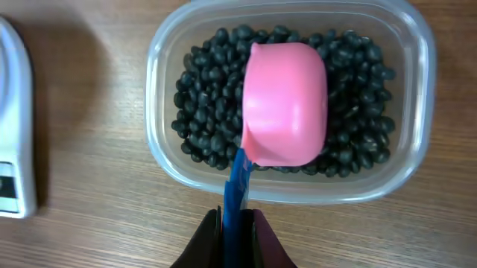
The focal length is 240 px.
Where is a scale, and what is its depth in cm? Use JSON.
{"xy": [17, 179], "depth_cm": 24.3}
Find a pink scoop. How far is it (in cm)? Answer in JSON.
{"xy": [285, 104], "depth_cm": 12.1}
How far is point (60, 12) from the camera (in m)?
0.25
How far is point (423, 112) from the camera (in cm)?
12.3
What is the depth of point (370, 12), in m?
0.13
